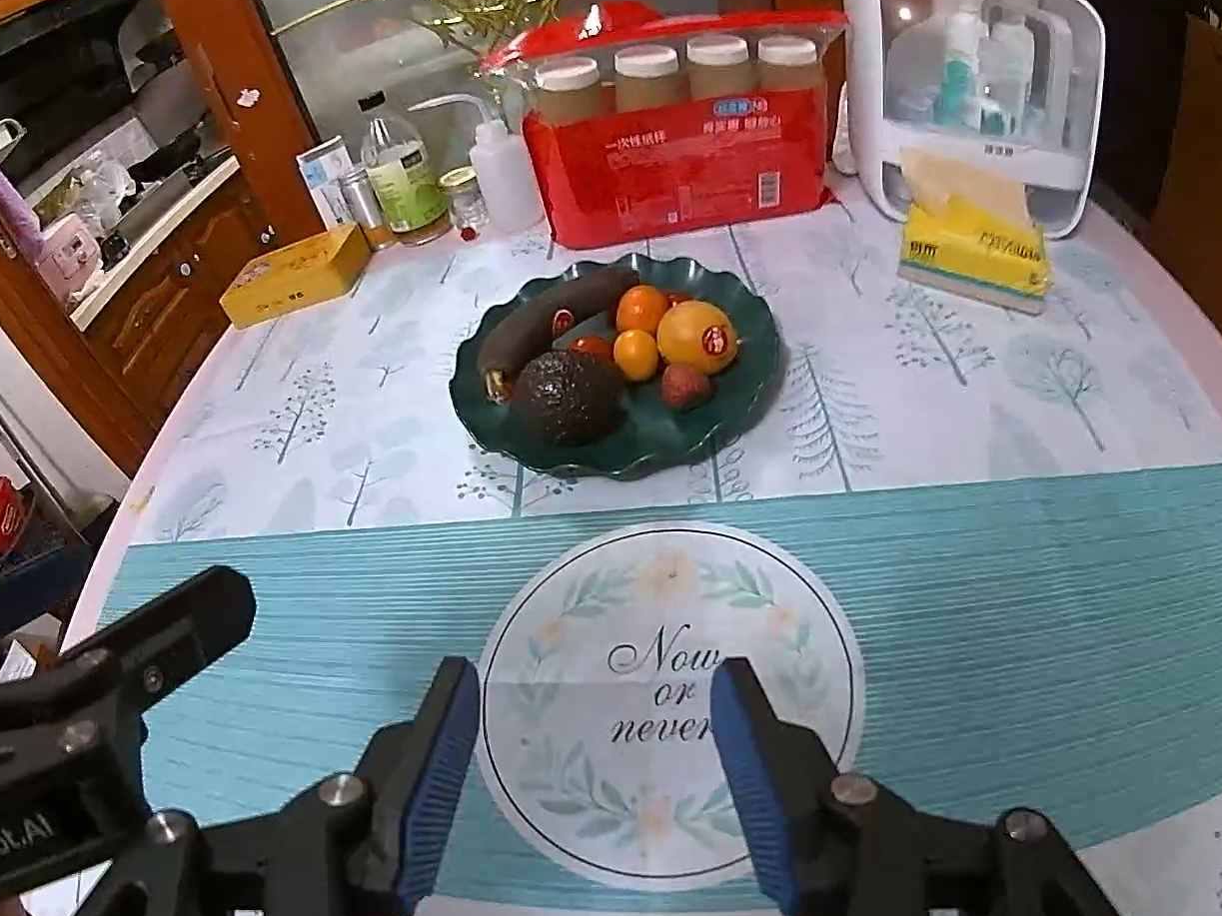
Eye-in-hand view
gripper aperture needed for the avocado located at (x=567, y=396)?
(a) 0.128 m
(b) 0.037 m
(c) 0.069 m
(c)
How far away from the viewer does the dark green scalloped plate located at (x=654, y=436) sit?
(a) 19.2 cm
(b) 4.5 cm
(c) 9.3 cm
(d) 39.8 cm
(d)
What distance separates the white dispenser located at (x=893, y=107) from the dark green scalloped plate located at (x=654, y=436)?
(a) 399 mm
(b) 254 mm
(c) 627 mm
(a)
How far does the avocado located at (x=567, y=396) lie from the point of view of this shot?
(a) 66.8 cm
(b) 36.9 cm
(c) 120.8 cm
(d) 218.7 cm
(b)
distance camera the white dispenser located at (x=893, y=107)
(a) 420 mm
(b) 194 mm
(a)
